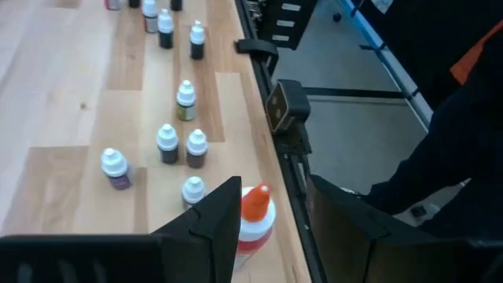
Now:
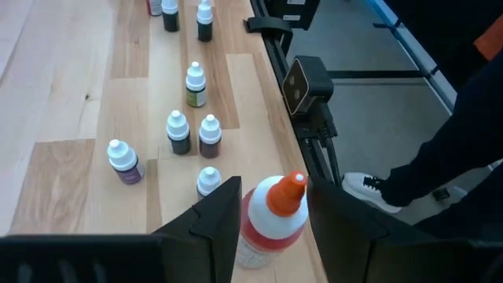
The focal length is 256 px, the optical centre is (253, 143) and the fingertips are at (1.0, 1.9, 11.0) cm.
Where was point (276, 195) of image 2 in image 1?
[245, 203]
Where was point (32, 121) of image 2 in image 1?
[29, 127]
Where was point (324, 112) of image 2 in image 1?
[301, 132]
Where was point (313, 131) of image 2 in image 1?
[291, 148]
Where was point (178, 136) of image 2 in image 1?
[168, 147]
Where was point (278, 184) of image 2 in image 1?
[248, 193]
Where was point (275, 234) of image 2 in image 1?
[245, 237]
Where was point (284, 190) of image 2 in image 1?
[252, 199]
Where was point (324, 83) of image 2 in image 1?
[302, 105]
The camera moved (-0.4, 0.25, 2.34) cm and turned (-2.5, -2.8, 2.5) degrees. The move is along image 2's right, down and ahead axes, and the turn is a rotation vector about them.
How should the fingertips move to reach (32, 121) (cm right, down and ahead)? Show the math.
Same point in image 1: (29, 127)
Lens distortion: small
Corrected for the turn = (29, 127) rotated by (2.5, 2.8, -2.5) degrees = (49, 126)
Shift in x = 49 - 32 = 17 px
Pixels from centre = 49 - 253 = -204 px
Depth = (focal length · move right - pixels from centre · move ahead) / shift = (256 · (-0.4) - (-204) · 2.34) / 17 = (-102.4 - (-477.36)) / 17 = 374.96 / 17 = 22.1 cm
Right of the camera ≈ -19.4 cm
Down from the camera ≈ -2.0 cm
From the fingertips = (right, down, depth) - fingertips = (-19.4, -2.0, 22.1) - (1.0, 1.9, 11.0) = (-20.4, -3.9, 11.1) cm
Would closing now pinch that exact spot? no
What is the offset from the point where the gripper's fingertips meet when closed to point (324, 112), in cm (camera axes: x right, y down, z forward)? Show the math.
Same point in image 1: (301, 132)
Lens distortion: small
Corrected for the turn = (301, 132) rotated by (2.5, 2.8, -2.5) degrees = (313, 118)
Shift in x = 313 - 324 = -11 px
Pixels from centre = 313 - 253 = 60 px
Depth = (focal length · move right - pixels from centre · move ahead) / shift = (256 · (-0.4) - 60 · 2.34) / (-11) = (-102.4 - 140.4) / (-11) = -242.8 / (-11) = 22.1 cm
Right of the camera = (x - centre x) · depth / focal length = (324 - 253) · 22.1 / 256 = 6.1 cm
Down from the camera = (y - centre y) · depth / focal length = (112 - 143) · 22.1 / 256 = -2.7 cm
From the fingertips = (right, down, depth) - fingertips = (6.1, -2.7, 22.1) - (1.0, 1.9, 11.0) = (5.1, -4.6, 11.1) cm
Would closing now pinch that exact spot? no
